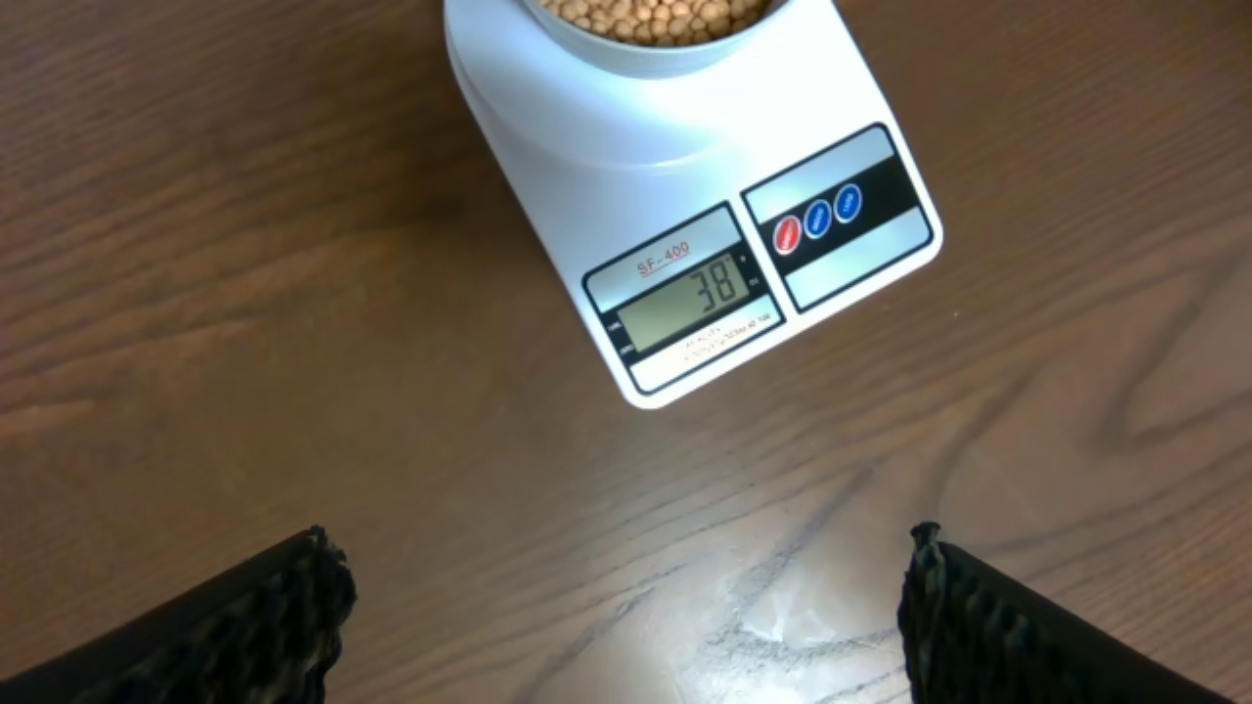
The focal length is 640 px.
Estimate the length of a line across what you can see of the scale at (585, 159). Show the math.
Physical span ≈ 15.1 cm
Opposite edges: (529, 217), (853, 43)
Span in the image = √((853 − 529)² + (217 − 43)²) = 368 px
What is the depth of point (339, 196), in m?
0.27
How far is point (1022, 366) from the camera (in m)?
0.28
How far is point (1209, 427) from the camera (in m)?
0.28
